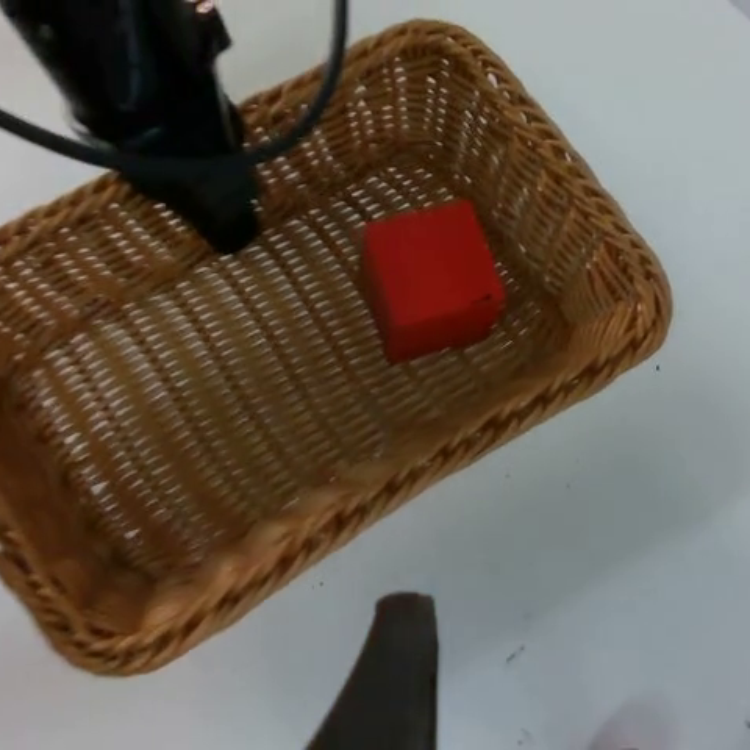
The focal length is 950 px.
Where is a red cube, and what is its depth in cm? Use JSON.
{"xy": [432, 280], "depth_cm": 46.2}
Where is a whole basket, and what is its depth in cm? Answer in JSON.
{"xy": [546, 392], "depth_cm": 40.3}
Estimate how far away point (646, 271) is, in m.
0.43
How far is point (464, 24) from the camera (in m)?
0.63
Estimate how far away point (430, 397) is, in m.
0.50
